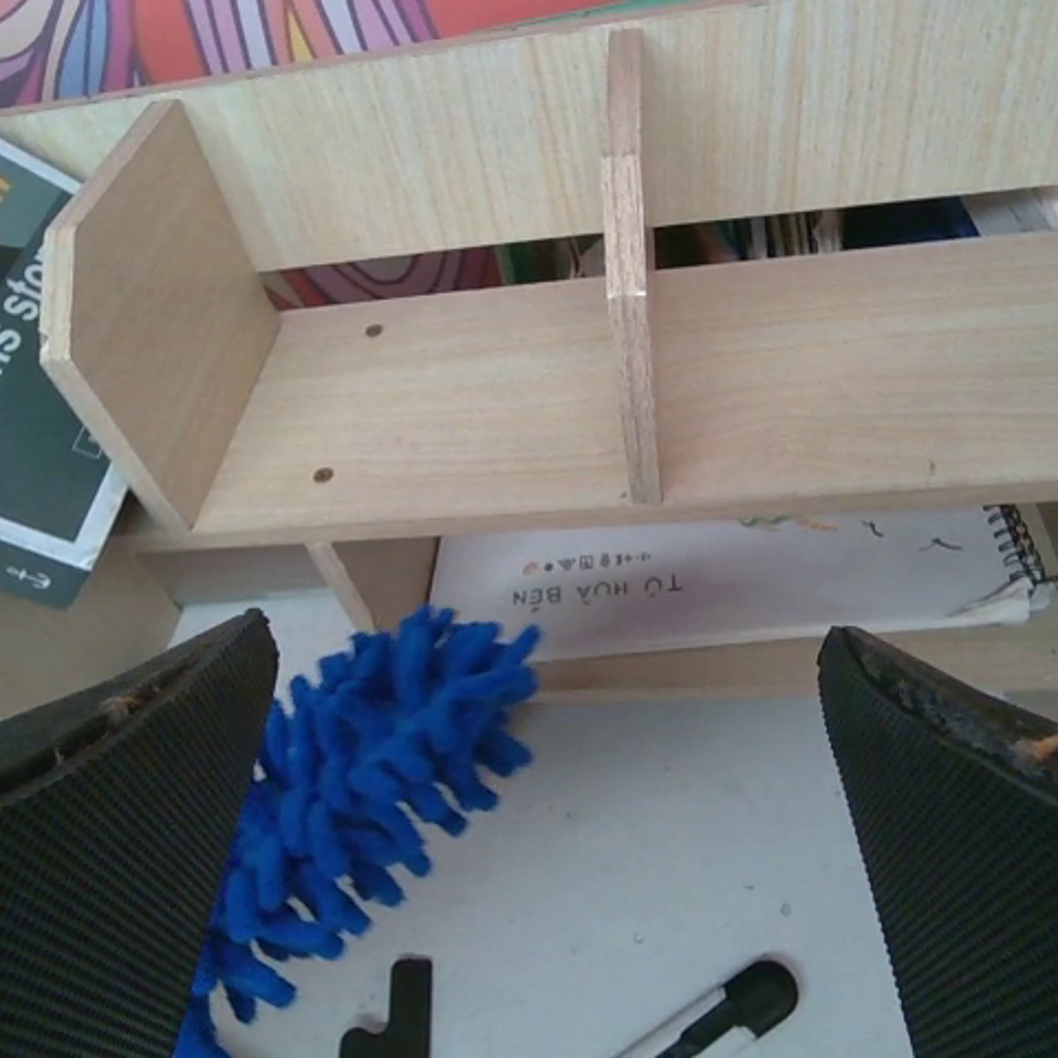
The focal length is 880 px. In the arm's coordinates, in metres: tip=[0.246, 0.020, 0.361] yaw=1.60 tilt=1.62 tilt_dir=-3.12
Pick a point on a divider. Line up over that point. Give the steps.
Divider: pixel (157, 314)
Going straight down, the gripper lands at: (620, 881)
Error right in the picture: about -0.158 m
Error up in the picture: about 0.194 m
Picture right, in the arm's axes = (cos(yaw), sin(yaw)) = (cos(1.60), sin(1.60)) = (-0.029, 1.000)
Picture up, in the arm's axes = (-sin(yaw), cos(yaw)) = (-1.000, -0.029)
Move = error right * picture right + error up * picture up = -0.158 * (-0.029, 1.000) + 0.194 * (-1.000, -0.029) = (-0.189, -0.164) m
Target = tip + move = (0.246, 0.020) + (-0.189, -0.164) = (0.057, -0.144) m
Length of the move = sqrt((-0.189)^2 + (-0.164)^2) = 0.250 m
Lined up before moving (within 0.02 m)? 0.250 >= 0.02, so no
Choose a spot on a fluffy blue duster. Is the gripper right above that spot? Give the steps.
Fluffy blue duster: pixel (325, 814)
Going straight down, the gripper lands at: (620, 881)
Error right in the picture: about -0.076 m
Error up in the picture: about 0.013 m
Picture right, in the arm's axes = (cos(yaw), sin(yaw)) = (cos(1.60), sin(1.60)) = (-0.029, 1.000)
Picture up, in the arm's axes = (-sin(yaw), cos(yaw)) = (-1.000, -0.029)
Move = error right * picture right + error up * picture up = -0.076 * (-0.029, 1.000) + 0.013 * (-1.000, -0.029) = (-0.011, -0.076) m
Target = tip + move = (0.246, 0.020) + (-0.011, -0.076) = (0.235, -0.056) m
Length of the move = sqrt((-0.011)^2 + (-0.076)^2) = 0.077 m
Lined up (within 0.02 m)? 0.077 >= 0.02, so no
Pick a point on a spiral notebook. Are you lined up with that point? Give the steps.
Spiral notebook: pixel (633, 589)
Going straight down, the gripper lands at: (620, 881)
Error right in the picture: about 0.001 m
Error up in the picture: about 0.182 m
Picture right, in the arm's axes = (cos(yaw), sin(yaw)) = (cos(1.60), sin(1.60)) = (-0.029, 1.000)
Picture up, in the arm's axes = (-sin(yaw), cos(yaw)) = (-1.000, -0.029)
Move = error right * picture right + error up * picture up = 0.001 * (-0.029, 1.000) + 0.182 * (-1.000, -0.029) = (-0.182, -0.004) m
Target = tip + move = (0.246, 0.020) + (-0.182, -0.004) = (0.064, 0.016) m
Length of the move = sqrt((-0.182)^2 + (-0.004)^2) = 0.182 m
Lined up (within 0.02 m)? 0.182 >= 0.02, so no
